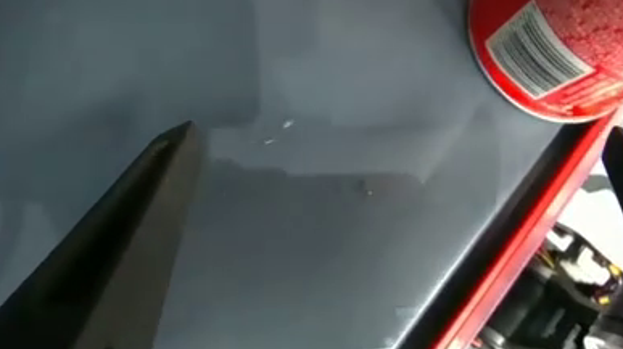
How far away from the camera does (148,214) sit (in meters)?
0.10

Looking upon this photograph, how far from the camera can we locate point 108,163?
0.554 feet

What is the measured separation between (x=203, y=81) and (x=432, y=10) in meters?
0.08

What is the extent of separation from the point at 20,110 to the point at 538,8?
6.14 inches

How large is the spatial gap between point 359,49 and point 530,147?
67mm

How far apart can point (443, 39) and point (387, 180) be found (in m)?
0.05

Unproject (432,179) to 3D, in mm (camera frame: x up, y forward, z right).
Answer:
(-2, 172, 40)

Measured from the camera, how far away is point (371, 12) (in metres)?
0.18

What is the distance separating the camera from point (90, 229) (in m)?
0.09

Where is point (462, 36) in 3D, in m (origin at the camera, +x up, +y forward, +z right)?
(0.048, 0.178, 0.052)

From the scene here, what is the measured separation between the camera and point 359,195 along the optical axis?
0.17 metres

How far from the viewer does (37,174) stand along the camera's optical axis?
168 mm

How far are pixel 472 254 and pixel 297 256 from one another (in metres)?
0.06

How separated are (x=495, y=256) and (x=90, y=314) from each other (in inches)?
5.16

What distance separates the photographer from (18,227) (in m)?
0.17

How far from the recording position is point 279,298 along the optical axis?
6.53 inches

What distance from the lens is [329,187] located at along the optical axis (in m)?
0.17

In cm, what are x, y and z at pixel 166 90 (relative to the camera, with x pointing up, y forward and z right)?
(2.6, 17.2, -4.5)
